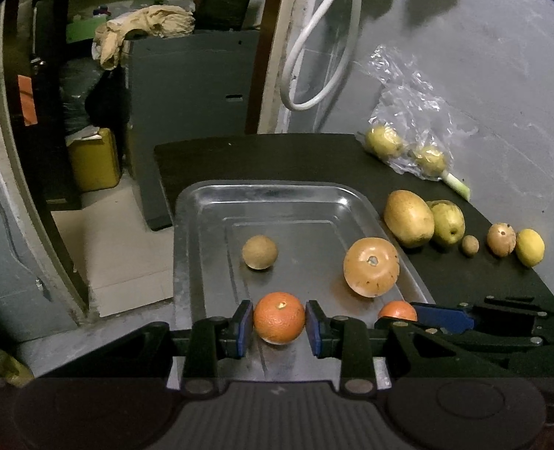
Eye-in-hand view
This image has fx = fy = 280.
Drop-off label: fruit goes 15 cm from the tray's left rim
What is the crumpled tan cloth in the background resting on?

The tan cloth is resting on top of a dark gray cabinet-like box.

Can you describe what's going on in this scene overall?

A black robotic gripper is holding a round orange fruit over a gray tray on a dark tabletop. A few other round fruits or vegetables sit in the tray, and more lie on the table to the right, near a clear plastic bag with yellow items in it. Behind the table there is a dark cabinet with a tan cloth on top and a yellow container on the floor.

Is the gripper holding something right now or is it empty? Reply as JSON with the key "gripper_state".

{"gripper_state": "holding something"}

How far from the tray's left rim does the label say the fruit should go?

The label says the fruit should go 15 cm from the tray's left rim.

depth from camera for the large pale orange fruit at (371, 267)
Give it in cm. Leave out the unit.

20

